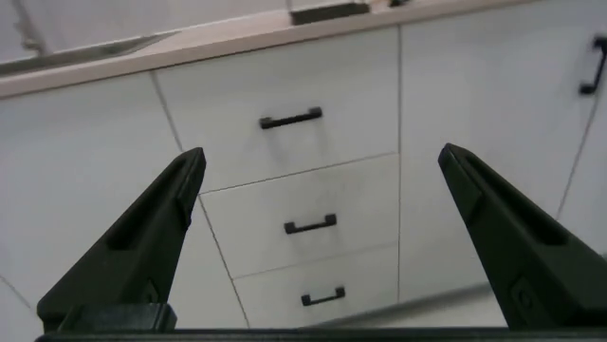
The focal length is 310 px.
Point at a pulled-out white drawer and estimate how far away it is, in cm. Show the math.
Position in the image: (329, 289)
Endpoints: (243, 307), (396, 274)
Apparent size = √((396 − 243)² + (307 − 274)²) = 157 px
Real size ≈ 36.1 cm
Distance from the camera = focal length × real size / apparent size = 310 × 36.1 / 157 = 71.3 cm
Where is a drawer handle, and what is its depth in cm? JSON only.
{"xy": [268, 123], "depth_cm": 49.4}
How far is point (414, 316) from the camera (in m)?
0.848
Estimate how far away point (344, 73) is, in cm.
49.0
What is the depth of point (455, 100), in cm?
54.0
